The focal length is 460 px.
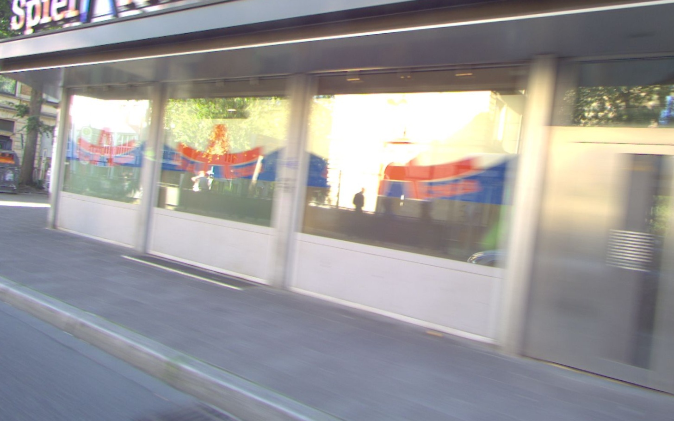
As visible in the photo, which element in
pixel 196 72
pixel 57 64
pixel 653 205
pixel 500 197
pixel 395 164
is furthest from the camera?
pixel 57 64

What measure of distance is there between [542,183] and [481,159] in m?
0.74

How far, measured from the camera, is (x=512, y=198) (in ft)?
15.4

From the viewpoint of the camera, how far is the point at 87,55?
26.1ft

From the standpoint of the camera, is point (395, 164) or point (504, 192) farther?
point (395, 164)

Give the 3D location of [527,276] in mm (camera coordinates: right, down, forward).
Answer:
(1940, 649, 4469)

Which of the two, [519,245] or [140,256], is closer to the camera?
[519,245]

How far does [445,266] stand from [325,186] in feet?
6.63

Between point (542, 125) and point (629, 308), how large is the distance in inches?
73.3

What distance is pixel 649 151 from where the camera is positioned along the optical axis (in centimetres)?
391

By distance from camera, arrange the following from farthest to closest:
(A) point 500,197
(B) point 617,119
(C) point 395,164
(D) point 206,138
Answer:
(D) point 206,138 → (C) point 395,164 → (A) point 500,197 → (B) point 617,119

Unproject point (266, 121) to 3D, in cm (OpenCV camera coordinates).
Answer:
(-102, -126, 690)

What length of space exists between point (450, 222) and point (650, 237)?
6.37ft

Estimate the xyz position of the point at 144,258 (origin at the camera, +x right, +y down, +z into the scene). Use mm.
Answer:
(-3235, 777, 8056)

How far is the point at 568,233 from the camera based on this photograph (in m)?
4.29

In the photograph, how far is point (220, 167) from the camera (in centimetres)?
751

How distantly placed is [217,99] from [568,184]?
21.9 feet

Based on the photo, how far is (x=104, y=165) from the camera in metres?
9.49

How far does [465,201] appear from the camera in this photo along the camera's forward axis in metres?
5.02

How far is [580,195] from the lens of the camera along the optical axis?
14.1 feet

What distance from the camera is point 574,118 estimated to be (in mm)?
4885

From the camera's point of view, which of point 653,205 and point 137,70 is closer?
point 653,205

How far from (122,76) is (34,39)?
172 cm
